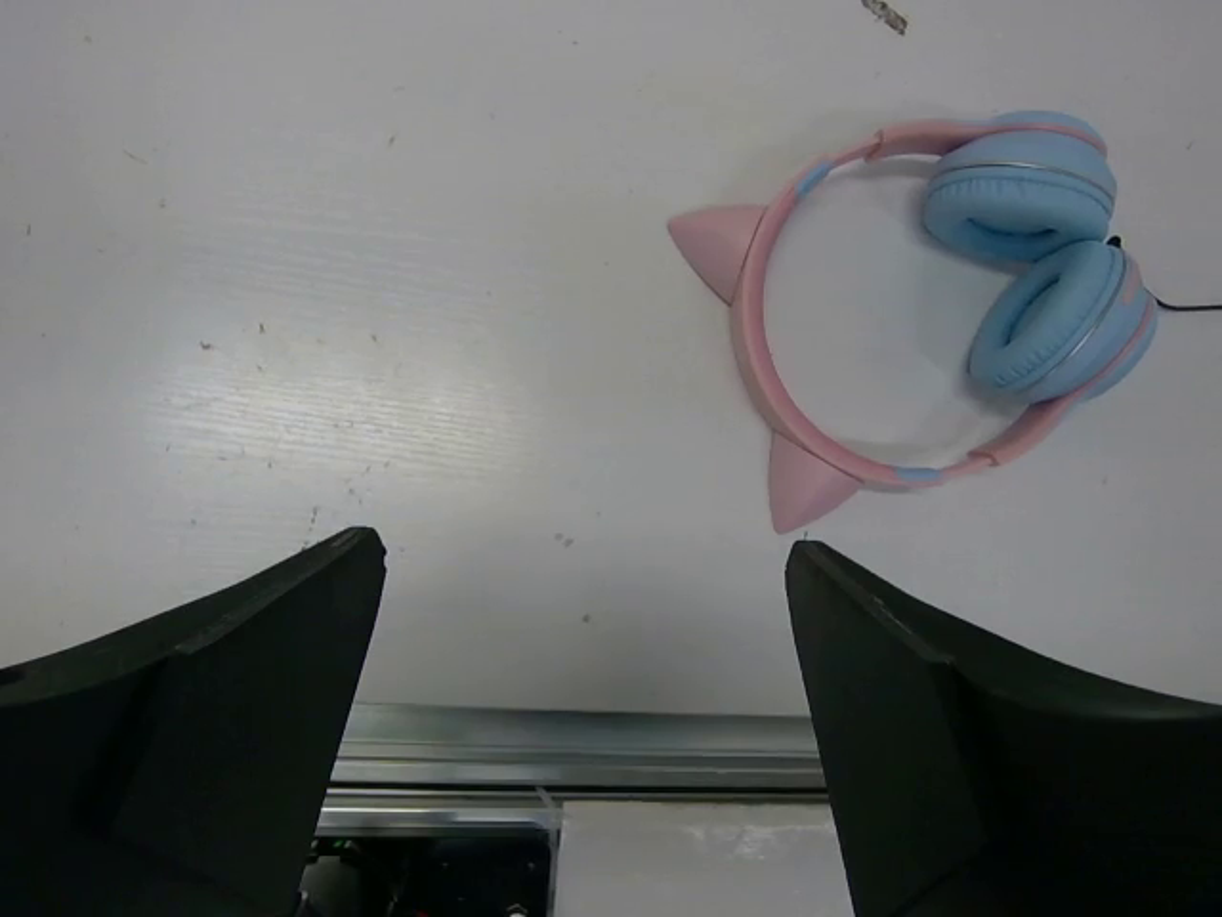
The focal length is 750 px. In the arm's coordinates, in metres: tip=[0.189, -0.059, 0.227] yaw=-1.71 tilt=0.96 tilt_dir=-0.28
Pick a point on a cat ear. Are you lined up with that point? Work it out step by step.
Cat ear: at (715, 237)
Where the gripper would land if it went straight down: (512, 528)
Gap right in the image ≈ 0.101 m
Gap up in the image ≈ 0.150 m
Image right, in the arm's axes = (cos(yaw), sin(yaw)) = (cos(-1.71), sin(-1.71)) = (-0.139, -0.990)
Image up, in the arm's axes = (-sin(yaw), cos(yaw)) = (0.990, -0.139)
Move = gap right × image right + gap up × image up = 0.101 × (-0.139, -0.990) + 0.150 × (0.990, -0.139) = (0.134, -0.121) m
Target = tip + move = (0.189, -0.059) + (0.134, -0.121) = (0.323, -0.180) m
Distance to move = √(0.134² + (-0.121)²) = 0.181 m
Lined up (within 0.02 m)? 0.181 ≥ 0.02, so no
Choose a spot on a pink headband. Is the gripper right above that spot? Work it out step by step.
Pink headband: at (816, 472)
Where the gripper would land if it went straight down: (512, 528)
Gap right in the image ≈ 0.156 m
Gap up in the image ≈ 0.030 m
Image right, in the arm's axes = (cos(yaw), sin(yaw)) = (cos(-1.71), sin(-1.71)) = (-0.139, -0.990)
Image up, in the arm's axes = (-sin(yaw), cos(yaw)) = (0.990, -0.139)
Move = gap right × image right + gap up × image up = 0.156 × (-0.139, -0.990) + 0.030 × (0.990, -0.139) = (0.008, -0.159) m
Target = tip + move = (0.189, -0.059) + (0.008, -0.159) = (0.197, -0.218) m
Distance to move = √(0.008² + (-0.159)²) = 0.159 m
Lined up (within 0.02 m)? 0.159 ≥ 0.02, so no
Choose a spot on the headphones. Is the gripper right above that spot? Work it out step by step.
Headphones: at (1024, 182)
Where the gripper would land if it went straight down: (512, 528)
Gap right in the image ≈ 0.227 m
Gap up in the image ≈ 0.162 m
Image right, in the arm's axes = (cos(yaw), sin(yaw)) = (cos(-1.71), sin(-1.71)) = (-0.139, -0.990)
Image up, in the arm's axes = (-sin(yaw), cos(yaw)) = (0.990, -0.139)
Move = gap right × image right + gap up × image up = 0.227 × (-0.139, -0.990) + 0.162 × (0.990, -0.139) = (0.129, -0.247) m
Target = tip + move = (0.189, -0.059) + (0.129, -0.247) = (0.318, -0.306) m
Distance to move = √(0.129² + (-0.247)²) = 0.279 m
Lined up (within 0.02 m)? 0.279 ≥ 0.02, so no
